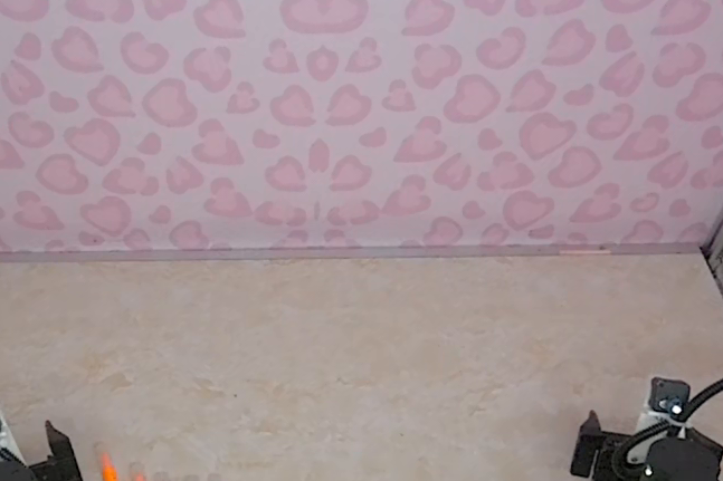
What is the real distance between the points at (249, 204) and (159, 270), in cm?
16.4
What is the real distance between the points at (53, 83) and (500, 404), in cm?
69.7
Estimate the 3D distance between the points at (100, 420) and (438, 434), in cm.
42.6
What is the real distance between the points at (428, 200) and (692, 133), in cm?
35.5
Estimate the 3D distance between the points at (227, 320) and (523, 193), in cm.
46.1
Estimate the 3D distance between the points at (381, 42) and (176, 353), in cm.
47.5
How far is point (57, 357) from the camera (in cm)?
112.6
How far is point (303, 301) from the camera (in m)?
1.18
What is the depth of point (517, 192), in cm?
119.3
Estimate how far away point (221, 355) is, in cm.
112.2
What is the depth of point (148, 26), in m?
0.99
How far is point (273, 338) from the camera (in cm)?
113.2
